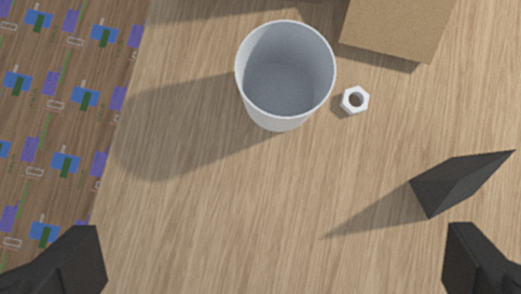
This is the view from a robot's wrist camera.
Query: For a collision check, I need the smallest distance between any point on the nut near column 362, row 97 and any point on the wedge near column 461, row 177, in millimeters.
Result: 86 millimeters.
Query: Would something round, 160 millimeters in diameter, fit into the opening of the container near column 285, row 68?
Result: No.
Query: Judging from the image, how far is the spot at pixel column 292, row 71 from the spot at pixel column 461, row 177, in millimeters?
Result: 192 millimeters.
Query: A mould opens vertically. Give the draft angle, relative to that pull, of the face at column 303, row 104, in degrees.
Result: 90°.
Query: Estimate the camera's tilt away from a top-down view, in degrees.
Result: 5°.
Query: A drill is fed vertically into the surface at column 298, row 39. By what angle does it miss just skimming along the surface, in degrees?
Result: 2°.
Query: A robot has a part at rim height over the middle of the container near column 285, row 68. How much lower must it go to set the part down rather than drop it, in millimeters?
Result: 98 millimeters.
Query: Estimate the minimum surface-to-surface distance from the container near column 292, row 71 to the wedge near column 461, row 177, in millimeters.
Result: 121 millimeters.
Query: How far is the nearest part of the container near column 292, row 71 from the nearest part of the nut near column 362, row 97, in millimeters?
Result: 28 millimeters.
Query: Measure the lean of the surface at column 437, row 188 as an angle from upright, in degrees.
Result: 0°.
